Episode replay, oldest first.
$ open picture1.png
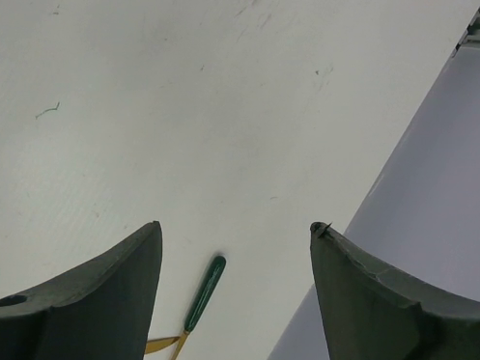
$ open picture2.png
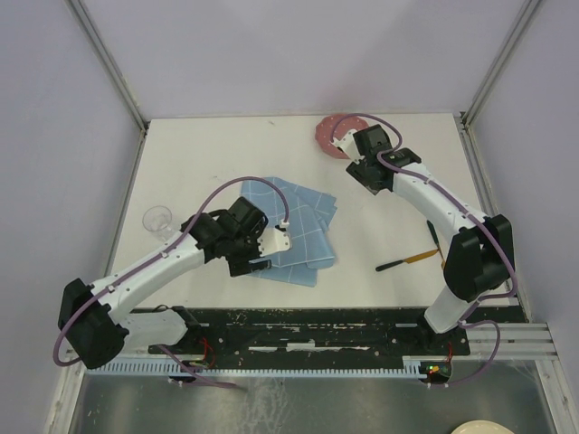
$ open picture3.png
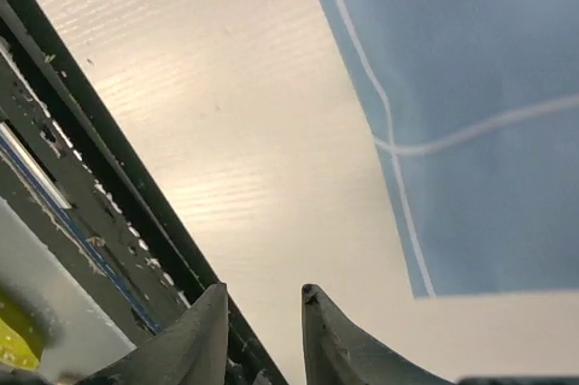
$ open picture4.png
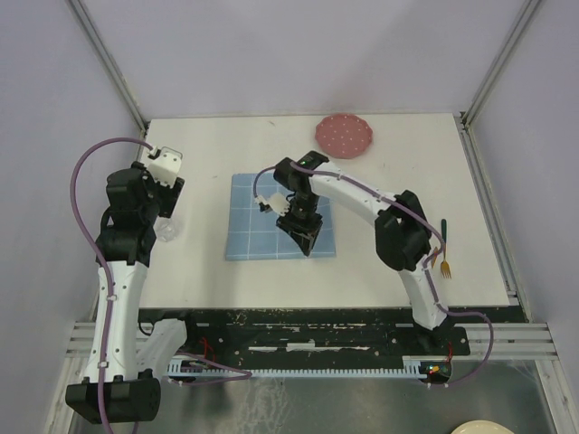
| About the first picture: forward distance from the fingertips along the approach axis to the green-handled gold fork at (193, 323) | 4.6 centimetres |
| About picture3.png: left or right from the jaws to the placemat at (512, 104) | right |
